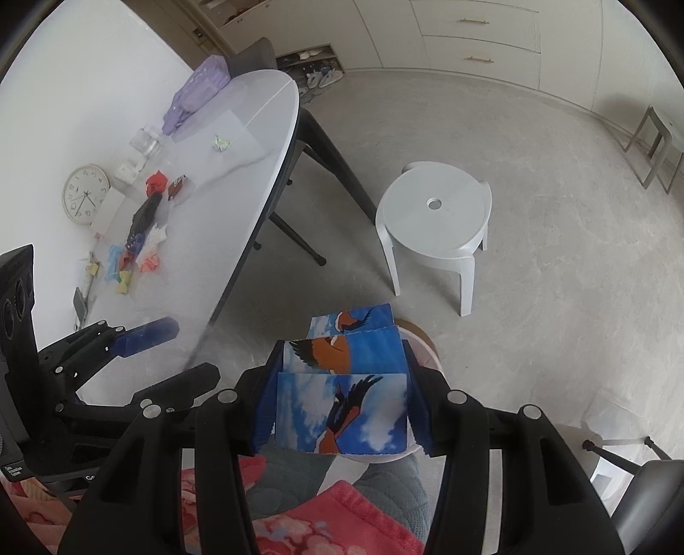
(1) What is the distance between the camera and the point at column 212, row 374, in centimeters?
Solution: Close to 12.6 centimeters.
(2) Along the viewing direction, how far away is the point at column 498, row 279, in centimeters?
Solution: The point at column 498, row 279 sits about 86.3 centimeters away.
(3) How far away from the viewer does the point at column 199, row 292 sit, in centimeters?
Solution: It's roughly 33.5 centimeters from the lens.
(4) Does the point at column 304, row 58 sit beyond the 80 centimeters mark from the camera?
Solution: yes
